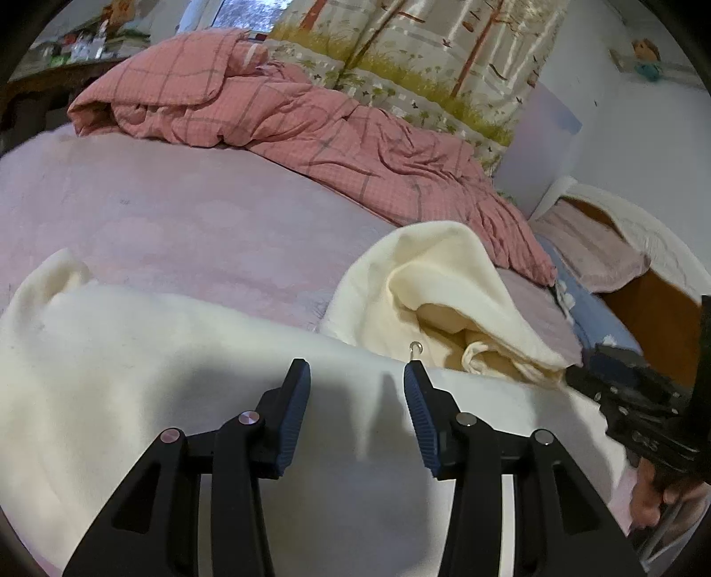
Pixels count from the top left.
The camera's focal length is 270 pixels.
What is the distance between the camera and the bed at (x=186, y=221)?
25.9cm.

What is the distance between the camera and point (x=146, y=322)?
10.4cm.

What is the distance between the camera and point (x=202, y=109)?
38.0cm.

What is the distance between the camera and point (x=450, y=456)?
6.4cm.

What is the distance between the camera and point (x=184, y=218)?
26.0cm.

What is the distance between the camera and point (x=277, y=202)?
37.6cm.

